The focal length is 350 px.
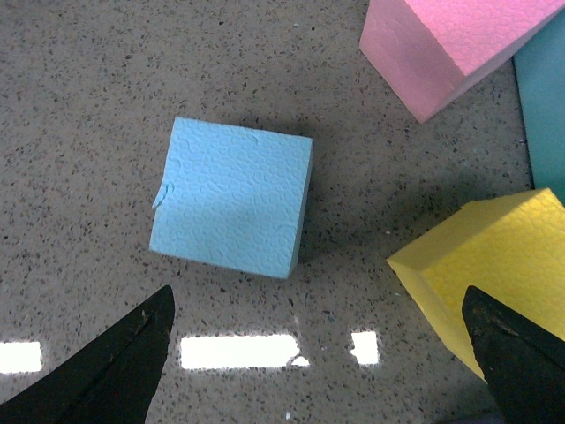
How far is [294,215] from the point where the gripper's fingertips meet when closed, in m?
0.040

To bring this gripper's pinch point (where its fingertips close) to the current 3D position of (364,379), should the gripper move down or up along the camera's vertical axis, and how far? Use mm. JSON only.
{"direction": "down", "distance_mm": 63}

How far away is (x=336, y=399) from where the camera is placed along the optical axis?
0.185 metres

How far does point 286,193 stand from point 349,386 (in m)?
0.116

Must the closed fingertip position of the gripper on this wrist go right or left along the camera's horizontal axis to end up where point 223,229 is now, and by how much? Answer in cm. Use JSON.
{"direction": "left", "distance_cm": 3.1}

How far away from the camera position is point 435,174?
0.188 meters

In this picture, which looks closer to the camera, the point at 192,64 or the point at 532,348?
the point at 532,348

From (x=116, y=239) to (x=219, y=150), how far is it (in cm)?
10.4

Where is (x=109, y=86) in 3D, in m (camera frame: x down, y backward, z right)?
(-0.079, -0.211, -0.105)

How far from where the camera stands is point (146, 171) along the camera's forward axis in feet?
0.671

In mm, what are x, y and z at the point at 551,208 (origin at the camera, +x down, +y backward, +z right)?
(-3, -120, 93)

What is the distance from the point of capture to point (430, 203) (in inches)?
7.35

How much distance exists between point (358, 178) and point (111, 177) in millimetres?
143

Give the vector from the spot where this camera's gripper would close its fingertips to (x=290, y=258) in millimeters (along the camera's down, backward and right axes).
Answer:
(-6, -34, -5)

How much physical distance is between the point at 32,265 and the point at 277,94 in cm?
17.6

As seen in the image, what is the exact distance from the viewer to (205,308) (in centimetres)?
19.5

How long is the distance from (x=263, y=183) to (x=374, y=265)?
8.6cm

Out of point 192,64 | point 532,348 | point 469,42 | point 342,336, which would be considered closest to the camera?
point 532,348

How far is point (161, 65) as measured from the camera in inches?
8.23

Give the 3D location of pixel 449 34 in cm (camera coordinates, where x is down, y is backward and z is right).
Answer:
(-6.9, -13.1, 6.3)

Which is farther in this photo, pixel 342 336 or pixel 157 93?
pixel 157 93

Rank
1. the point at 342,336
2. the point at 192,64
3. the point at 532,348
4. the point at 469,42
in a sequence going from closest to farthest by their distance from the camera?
1. the point at 532,348
2. the point at 469,42
3. the point at 342,336
4. the point at 192,64

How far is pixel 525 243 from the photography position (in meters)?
0.121

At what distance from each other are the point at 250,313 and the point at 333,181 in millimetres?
85

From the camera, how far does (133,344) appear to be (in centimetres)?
7.7

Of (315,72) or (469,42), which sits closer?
(469,42)

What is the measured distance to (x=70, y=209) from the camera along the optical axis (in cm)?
20.7
